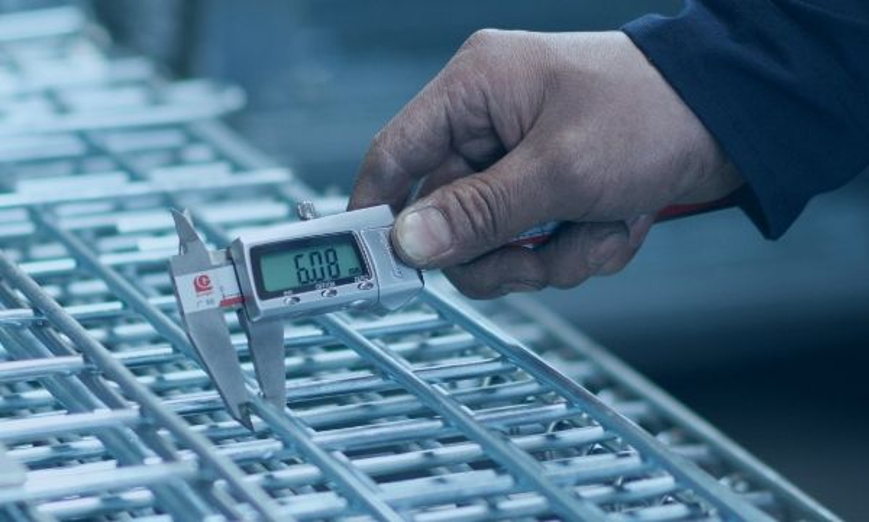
Q1. is the digital caliper at (296,287) further away than 560 mm from cam
A. No
B. Yes
A1. B.

Q2. Could you estimate how far the spot at pixel (821,25) is from the camera?
A. 1354 mm
B. 489 mm
C. 814 mm
D. 2254 mm
A2. C.

Q3. Not the pixel distance, the real one: how far is the spot at pixel (817,113) from the digital caliper at (296,287)?
A. 875 mm
B. 339 mm
C. 211 mm
D. 544 mm
A3. C.

